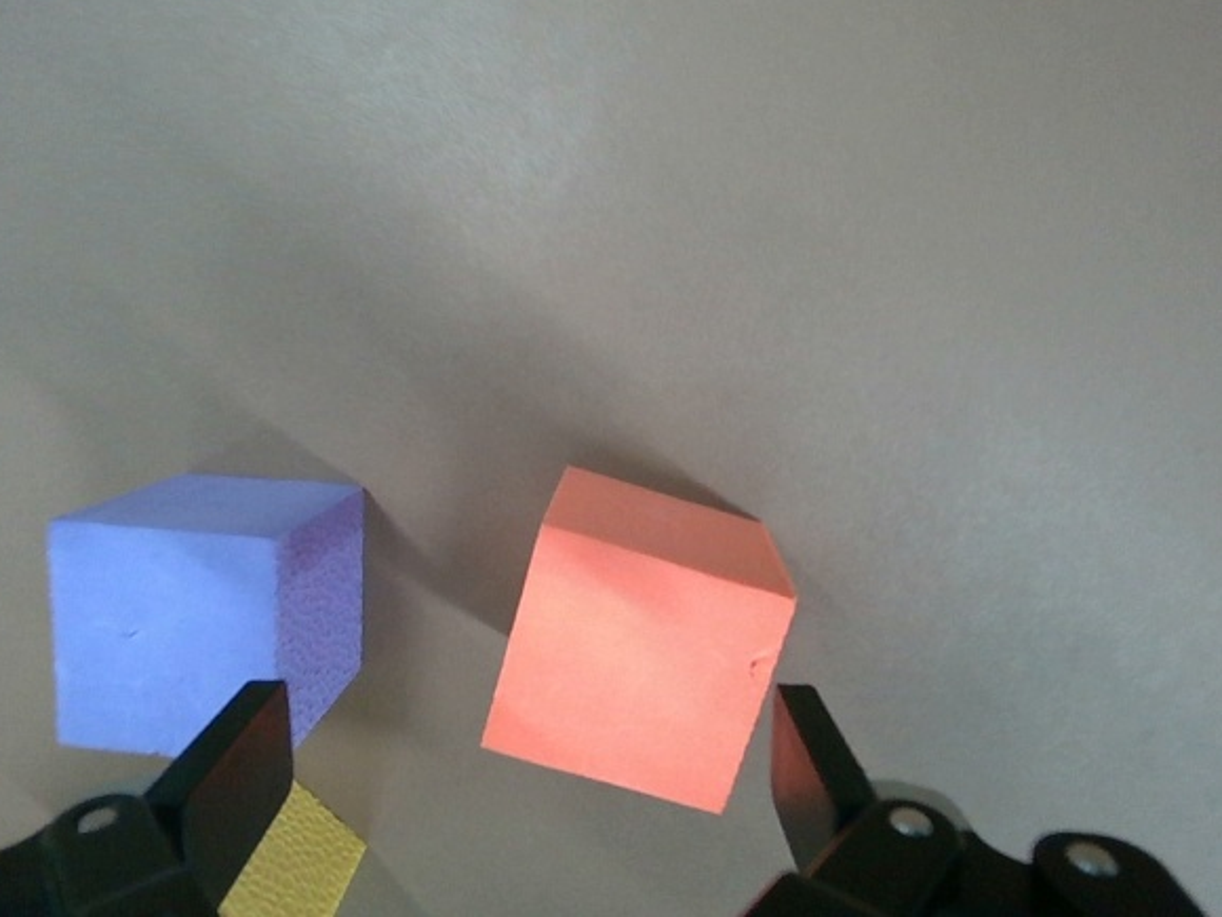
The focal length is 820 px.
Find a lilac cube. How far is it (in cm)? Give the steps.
Pixel: (199, 584)
Opposite edges: (53, 614), (361, 614)
Size in the image = 361 - 53 = 308 px
Physical size: about 8.1 cm
Distance from the camera = focal length * physical size / size in the image = 820 * 8.1 / 308 = 21.6 cm
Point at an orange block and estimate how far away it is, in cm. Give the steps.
Pixel: (656, 606)
Opposite edges: (520, 605), (770, 678)
Size in the image = sqrt((770 - 520)^2 + (678 - 605)^2) = 260 px
Physical size: about 6.2 cm
Distance from the camera = focal length * physical size / size in the image = 820 * 6.2 / 260 = 19.6 cm
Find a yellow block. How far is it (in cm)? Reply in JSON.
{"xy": [306, 859], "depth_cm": 25.1}
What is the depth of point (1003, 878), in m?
0.101
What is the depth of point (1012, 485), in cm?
24.0
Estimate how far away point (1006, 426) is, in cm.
23.7
